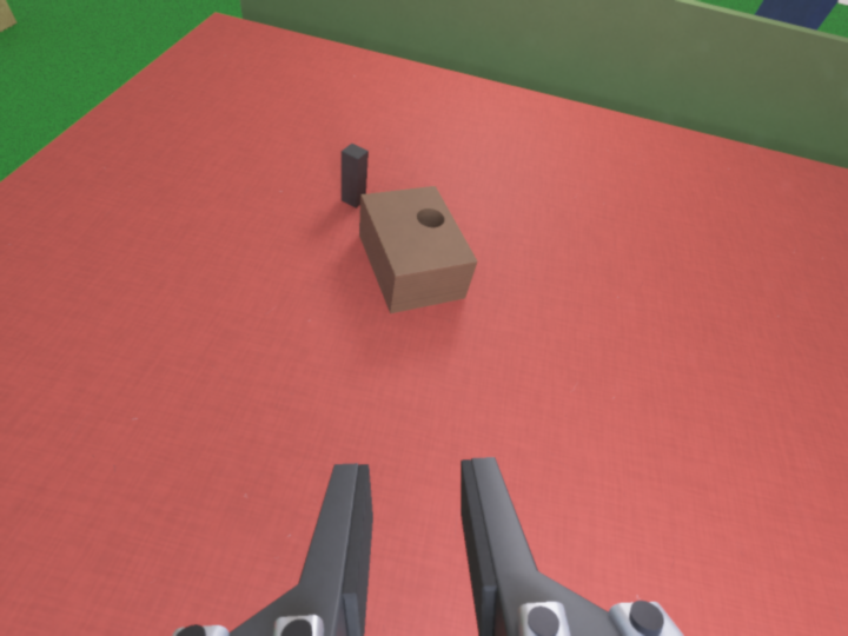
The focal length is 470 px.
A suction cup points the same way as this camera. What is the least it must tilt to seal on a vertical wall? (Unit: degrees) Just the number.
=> 52
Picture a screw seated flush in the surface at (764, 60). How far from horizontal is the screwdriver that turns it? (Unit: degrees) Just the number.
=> 0
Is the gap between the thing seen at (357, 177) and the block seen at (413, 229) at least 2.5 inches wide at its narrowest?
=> No
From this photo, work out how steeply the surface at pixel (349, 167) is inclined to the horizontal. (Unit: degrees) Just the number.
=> 90
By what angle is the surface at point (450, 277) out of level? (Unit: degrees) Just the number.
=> 90
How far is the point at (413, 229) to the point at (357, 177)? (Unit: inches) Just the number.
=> 3.8
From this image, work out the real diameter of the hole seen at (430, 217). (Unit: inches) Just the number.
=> 1.0
